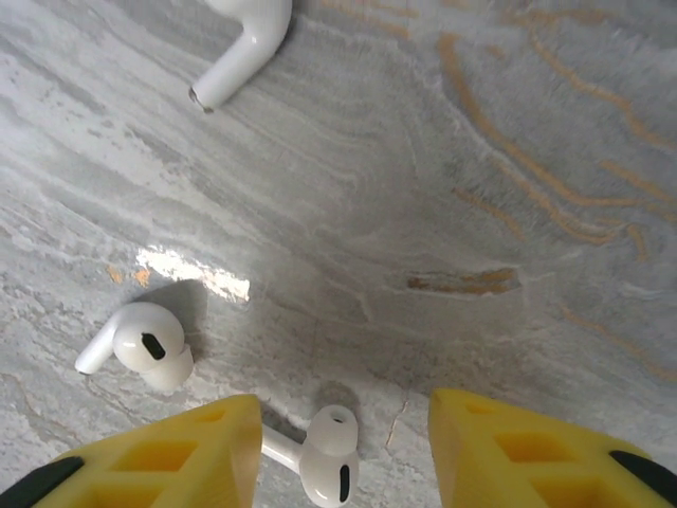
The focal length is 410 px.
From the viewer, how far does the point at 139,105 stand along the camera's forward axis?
0.090 m

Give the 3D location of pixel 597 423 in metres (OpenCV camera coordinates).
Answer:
(0.061, 0.040, 0.097)

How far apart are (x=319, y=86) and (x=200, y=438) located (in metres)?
0.070

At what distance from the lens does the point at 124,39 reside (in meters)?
0.086

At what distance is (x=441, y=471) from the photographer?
8.6 cm

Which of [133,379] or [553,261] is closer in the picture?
[553,261]

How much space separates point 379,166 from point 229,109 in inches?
1.35

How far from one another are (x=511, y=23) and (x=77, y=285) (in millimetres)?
116

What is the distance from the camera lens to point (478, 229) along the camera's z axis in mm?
88

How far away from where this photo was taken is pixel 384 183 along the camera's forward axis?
88 millimetres

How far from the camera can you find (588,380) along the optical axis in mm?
94

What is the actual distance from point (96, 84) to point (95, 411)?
88 mm

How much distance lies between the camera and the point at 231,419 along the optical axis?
0.251ft

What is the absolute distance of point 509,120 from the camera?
0.081 meters

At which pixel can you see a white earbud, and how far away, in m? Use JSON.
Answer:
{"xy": [328, 460], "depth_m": 0.102}

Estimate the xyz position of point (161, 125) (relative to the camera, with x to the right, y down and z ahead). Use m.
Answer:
(-0.039, -0.029, 0.091)

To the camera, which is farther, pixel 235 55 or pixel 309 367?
pixel 309 367
